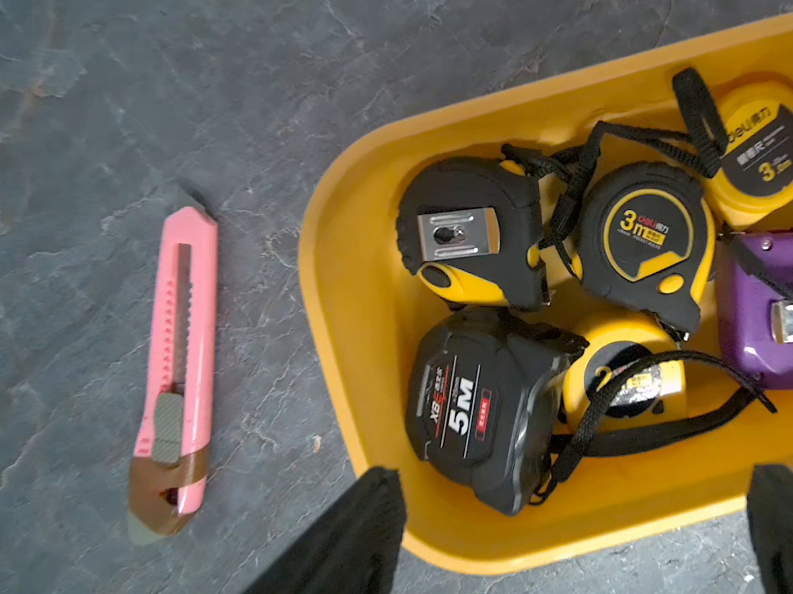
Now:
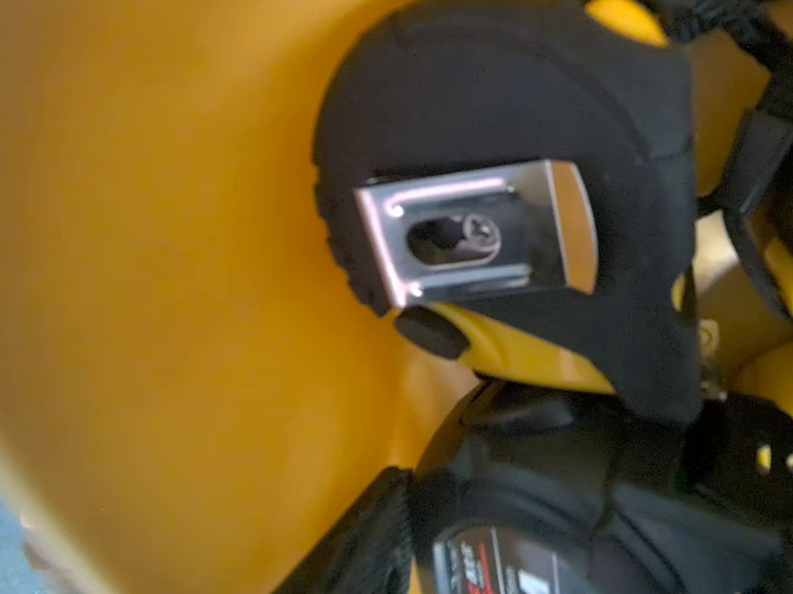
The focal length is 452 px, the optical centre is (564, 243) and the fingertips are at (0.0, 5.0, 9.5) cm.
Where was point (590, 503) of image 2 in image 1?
[495, 342]
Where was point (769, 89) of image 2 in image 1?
[567, 189]
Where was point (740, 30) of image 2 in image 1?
[558, 173]
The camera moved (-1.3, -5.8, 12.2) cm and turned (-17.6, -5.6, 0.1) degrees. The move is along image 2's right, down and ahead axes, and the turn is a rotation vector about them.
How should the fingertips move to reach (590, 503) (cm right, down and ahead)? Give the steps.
In image 1: (495, 342)
Lens distortion: small
Corrected for the turn = (495, 342) rotated by (17.6, 5.6, -0.1) degrees = (541, 201)
Shift in y = 201 − 503 = -302 px
Pixels from centre = 201 − 243 = -42 px
Depth = (focal length × move down − pixels from centre × move ahead) ÷ shift = (452 × (-5.8) − (-42) × 12.2) ÷ (-302) = (-2621.6 − (-512.4)) ÷ (-302) = -2109.2 ÷ (-302) = 7.0 cm
Right of the camera ≈ 0.4 cm
Down from the camera ≈ 3.8 cm
Offset = (right, down, depth) − fingertips = (0.4, 3.8, 7.0) − (0.0, 5.0, 9.5) = (0.4, -1.2, -2.5) cm
Would closing now pinch that exact spot? no
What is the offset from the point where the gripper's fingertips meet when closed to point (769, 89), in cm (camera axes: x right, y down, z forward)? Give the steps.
In image 1: (567, 189)
Lens distortion: small
Corrected for the turn = (567, 189) rotated by (17.6, 5.6, -0.1) degrees = (614, 37)
Shift in x = 614 − 769 = -155 px
Pixels from centre = 614 − 564 = 50 px
Depth = (focal length × move right − pixels from centre × move ahead) ÷ shift = (452 × (-1.3) − 50 × 12.2) ÷ (-155) = (-587.6 − 610) ÷ (-155) = -1197.6 ÷ (-155) = 7.7 cm
Right of the camera = (x − centre x) × depth ÷ focal length = (769 − 564) × 7.7 ÷ 452 = 3.5 cm
Down from the camera = (y − centre y) × depth ÷ focal length = (89 − 243) × 7.7 ÷ 452 = -2.6 cm
Offset = (right, down, depth) − fingertips = (3.5, -2.6, 7.7) − (0.0, 5.0, 9.5) = (3.5, -7.6, -1.8) cm
Would closing now pinch that exact spot? no
